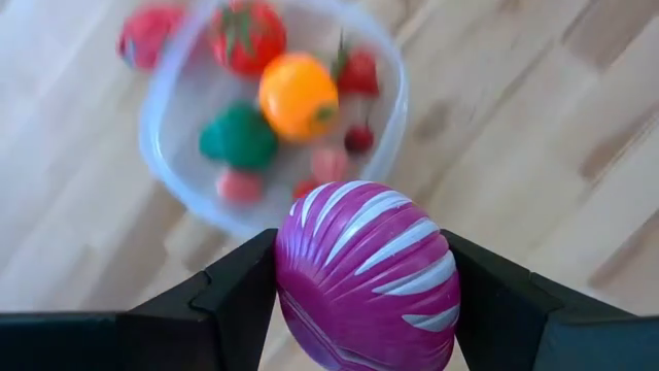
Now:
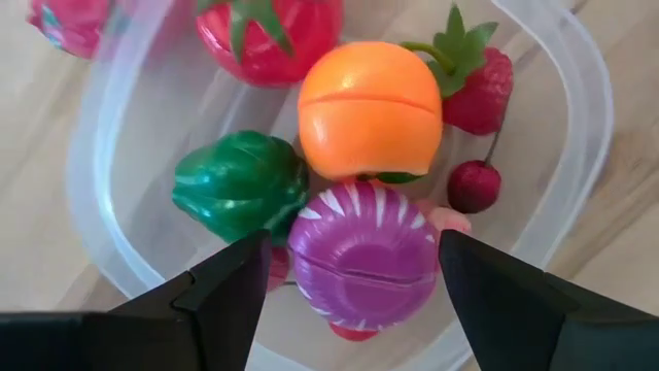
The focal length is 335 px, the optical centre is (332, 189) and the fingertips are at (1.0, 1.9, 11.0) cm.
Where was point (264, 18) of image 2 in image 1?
[244, 39]
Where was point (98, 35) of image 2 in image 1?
[156, 54]
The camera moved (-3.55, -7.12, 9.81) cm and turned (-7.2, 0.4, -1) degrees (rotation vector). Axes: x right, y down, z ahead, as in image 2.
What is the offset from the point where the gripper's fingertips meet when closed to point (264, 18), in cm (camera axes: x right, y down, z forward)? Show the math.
Match in image 1: (244, 39)
Lens distortion: small
Corrected for the turn = (244, 39) rotated by (7.2, -0.4, 1) degrees = (239, -17)
Parallax in y = -17 - 18 = -35 px
Pixels from centre = -17 - 189 = -206 px
Depth = (focal length · move down - pixels from centre · move ahead) / parallax = (335 · (-7.12) - (-206) · 9.81) / (-35) = (-2385.2 - (-2020.86)) / (-35) = -364.34 / (-35) = 10.4 cm
Right of the camera = (x - centre x) · depth / focal length = (264 - 332) · 10.4 / 335 = -2.1 cm
Down from the camera = (y - centre y) · depth / focal length = (18 - 189) · 10.4 / 335 = -5.3 cm
From the fingertips = (right, down, depth) - fingertips = (-2.1, -5.3, 10.4) - (1.0, 1.9, 11.0) = (-3.1, -7.2, -0.6) cm
Between the fingers? no
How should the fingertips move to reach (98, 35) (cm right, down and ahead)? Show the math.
Match in image 1: (156, 54)
Lens distortion: small
Corrected for the turn = (156, 54) rotated by (7.2, -0.4, 1) degrees = (145, -2)
Parallax in x = 145 - 98 = 47 px
Pixels from centre = 145 - 332 = -187 px
Depth = (focal length · move right - pixels from centre · move ahead) / parallax = (335 · (-3.55) - (-187) · 9.81) / 47 = (-1189.25 - (-1834.47)) / 47 = 645.22 / 47 = 13.7 cm
Right of the camera = (x - centre x) · depth / focal length = (98 - 332) · 13.7 / 335 = -9.6 cm
Down from the camera = (y - centre y) · depth / focal length = (35 - 189) · 13.7 / 335 = -6.3 cm
From the fingertips = (right, down, depth) - fingertips = (-9.6, -6.3, 13.7) - (1.0, 1.9, 11.0) = (-10.6, -8.2, 2.7) cm
Between the fingers? no
